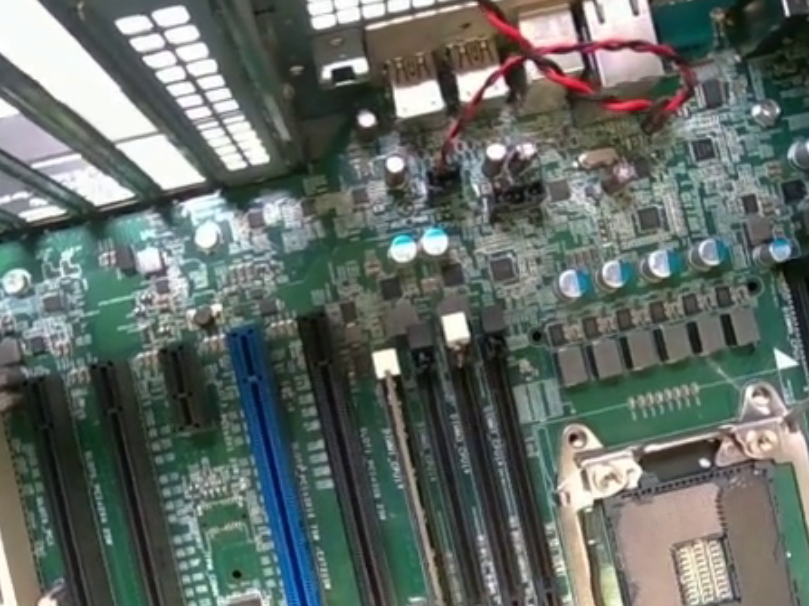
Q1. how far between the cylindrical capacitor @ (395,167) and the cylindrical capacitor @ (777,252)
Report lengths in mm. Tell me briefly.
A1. Roughly 112 millimetres in a straight line.

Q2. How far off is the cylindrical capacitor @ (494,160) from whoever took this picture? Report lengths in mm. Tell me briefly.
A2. 200 millimetres, roughly.

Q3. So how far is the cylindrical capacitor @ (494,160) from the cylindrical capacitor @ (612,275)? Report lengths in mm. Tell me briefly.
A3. Approximately 47 millimetres.

